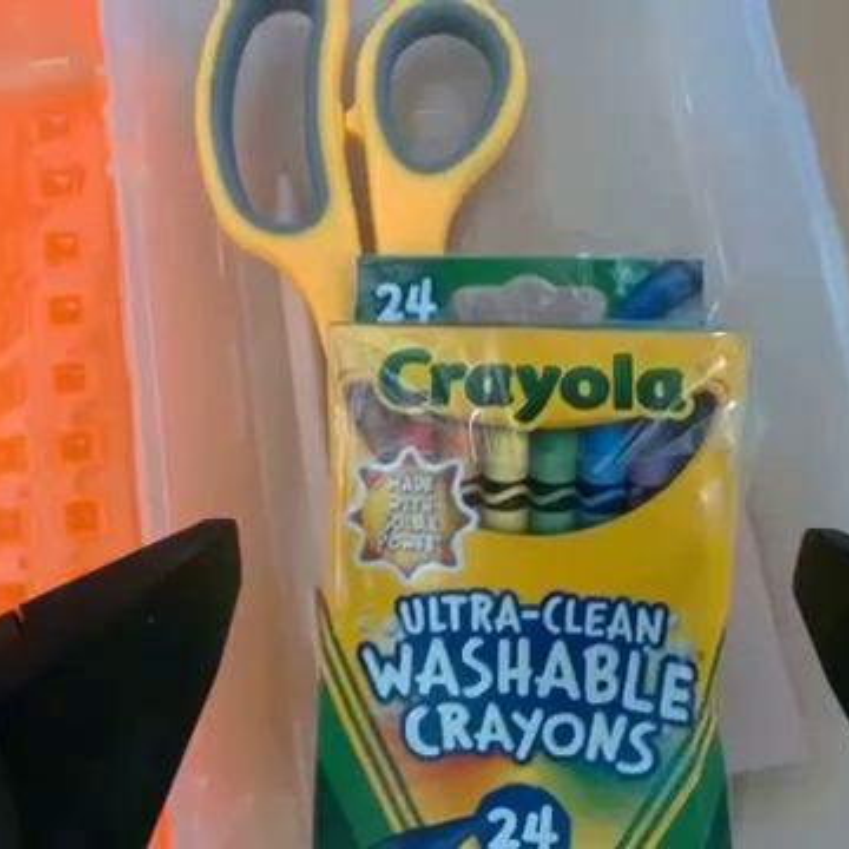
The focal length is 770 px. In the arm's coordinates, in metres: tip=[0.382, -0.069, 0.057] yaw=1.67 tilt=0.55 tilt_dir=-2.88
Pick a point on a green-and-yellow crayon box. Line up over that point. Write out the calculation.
Green-and-yellow crayon box: pixel (529, 578)
Where the gripper would land: (522, 568)
Error right in the picture ≈ 0.001 m
Error up in the picture ≈ -0.001 m
Picture right, in the arm's axes = (cos(yaw), sin(yaw)) = (cos(1.67), sin(1.67)) = (-0.099, 0.995)
Picture up, in the arm's axes = (-sin(yaw), cos(yaw)) = (-0.995, -0.099)
Move = error right × picture right + error up × picture up = 0.001 × (-0.099, 0.995) + (-0.001) × (-0.995, -0.099) = (0.001, 0.001) m
Target = tip + move = (0.382, -0.069) + (0.001, 0.001) = (0.383, -0.068) m
Distance to move = √(0.001² + 0.001²) = 0.001 m
Lined up already (within 0.02 m)? 0.001 < 0.02, so yes
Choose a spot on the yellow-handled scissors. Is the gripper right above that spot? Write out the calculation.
Yellow-handled scissors: pixel (362, 130)
Where the gripper would land: (522, 568)
Error right in the picture ≈ -0.033 m
Error up in the picture ≈ 0.098 m
Picture right, in the arm's axes = (cos(yaw), sin(yaw)) = (cos(1.67), sin(1.67)) = (-0.099, 0.995)
Picture up, in the arm's axes = (-sin(yaw), cos(yaw)) = (-0.995, -0.099)
Move = error right × picture right + error up × picture up = -0.033 × (-0.099, 0.995) + 0.098 × (-0.995, -0.099) = (-0.094, -0.043) m
Target = tip + move = (0.382, -0.069) + (-0.094, -0.043) = (0.288, -0.112) m
Distance to move = √((-0.094)² + (-0.043)²) = 0.103 m
Lined up (within 0.02 m)? 0.103 ≥ 0.02, so no
